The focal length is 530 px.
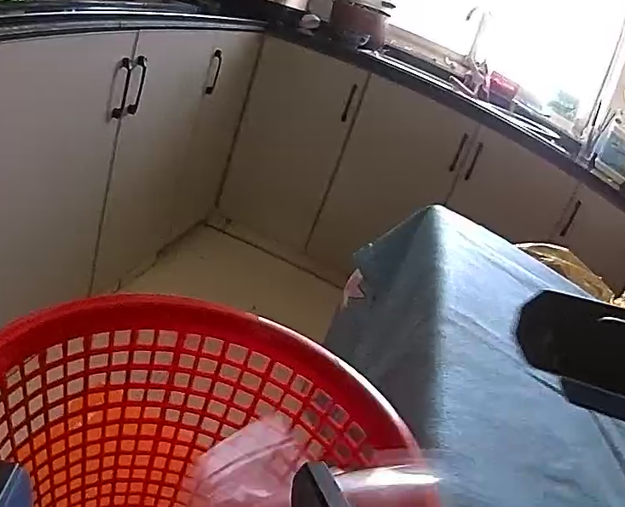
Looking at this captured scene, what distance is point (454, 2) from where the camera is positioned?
1.958 meters

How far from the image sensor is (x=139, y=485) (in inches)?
10.75

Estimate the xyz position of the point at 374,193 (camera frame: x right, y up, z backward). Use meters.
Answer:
(0.207, 0.194, -1.699)

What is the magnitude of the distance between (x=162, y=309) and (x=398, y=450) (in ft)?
0.435

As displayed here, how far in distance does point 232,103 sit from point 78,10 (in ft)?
2.837

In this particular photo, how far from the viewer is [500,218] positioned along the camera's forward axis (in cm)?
161.3

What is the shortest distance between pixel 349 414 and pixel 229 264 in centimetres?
147.9

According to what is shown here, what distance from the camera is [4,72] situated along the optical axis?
61.8 centimetres

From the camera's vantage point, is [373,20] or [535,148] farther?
[373,20]

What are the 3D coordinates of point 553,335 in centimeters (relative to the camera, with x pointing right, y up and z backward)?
(5.8, -1.6, -11.4)

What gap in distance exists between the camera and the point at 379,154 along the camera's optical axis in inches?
65.06

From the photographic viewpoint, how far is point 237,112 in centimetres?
167.2

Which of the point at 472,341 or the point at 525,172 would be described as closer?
the point at 472,341

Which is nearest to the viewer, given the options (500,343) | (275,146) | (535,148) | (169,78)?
(500,343)

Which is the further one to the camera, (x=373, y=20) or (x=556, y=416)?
(x=373, y=20)

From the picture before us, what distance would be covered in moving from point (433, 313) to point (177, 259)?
1.336 meters

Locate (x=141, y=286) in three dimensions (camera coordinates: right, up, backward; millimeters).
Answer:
(-479, -91, -1420)

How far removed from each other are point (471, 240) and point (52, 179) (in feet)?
2.336

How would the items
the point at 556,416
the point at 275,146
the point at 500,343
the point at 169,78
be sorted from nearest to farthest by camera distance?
the point at 556,416, the point at 500,343, the point at 169,78, the point at 275,146

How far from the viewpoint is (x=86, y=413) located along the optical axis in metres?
0.237

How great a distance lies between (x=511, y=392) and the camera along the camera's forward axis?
317 mm

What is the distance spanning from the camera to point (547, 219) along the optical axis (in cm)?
157.3

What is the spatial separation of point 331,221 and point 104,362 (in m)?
1.543
